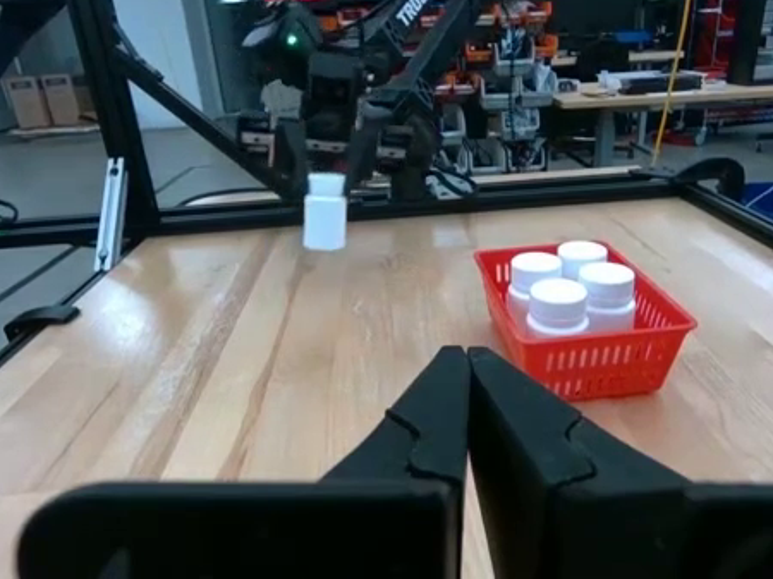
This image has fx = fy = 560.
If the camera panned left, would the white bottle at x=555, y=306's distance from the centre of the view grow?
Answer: yes
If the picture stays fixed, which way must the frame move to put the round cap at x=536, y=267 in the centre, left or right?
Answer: right
